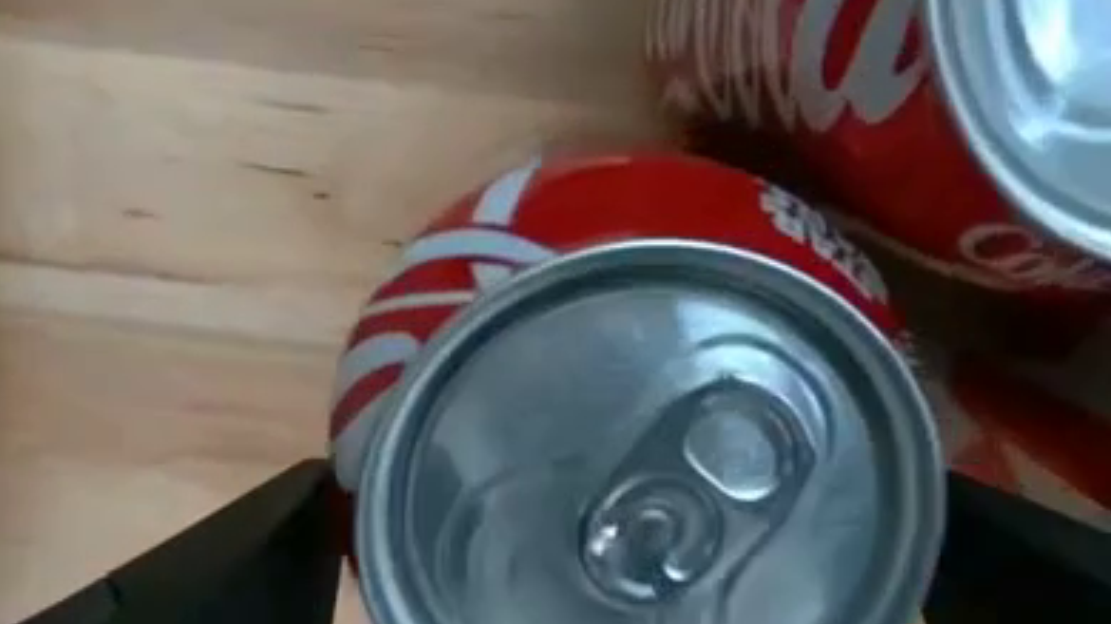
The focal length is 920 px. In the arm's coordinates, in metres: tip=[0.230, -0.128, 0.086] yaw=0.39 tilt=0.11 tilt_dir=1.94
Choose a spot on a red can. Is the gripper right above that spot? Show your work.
Red can: pixel (633, 497)
Spot straight below the gripper: (648, 495)
Gap right in the image: about -0.004 m
Gap up in the image: about 0.009 m
Image right, in the arm's axes = (cos(yaw), sin(yaw)) = (cos(0.39), sin(0.39)) = (0.925, 0.380)
Image up, in the arm's axes = (-sin(yaw), cos(yaw)) = (-0.380, 0.925)
Move = gap right * image right + gap up * image up = -0.004 * (0.925, 0.380) + 0.009 * (-0.380, 0.925) = (-0.007, 0.007) m
Target = tip + move = (0.230, -0.128) + (-0.007, 0.007) = (0.223, -0.121) m
Length of the move = sqrt((-0.007)^2 + 0.007^2) = 0.010 m
Lined up (within 0.02 m)? 0.010 < 0.02, so yes
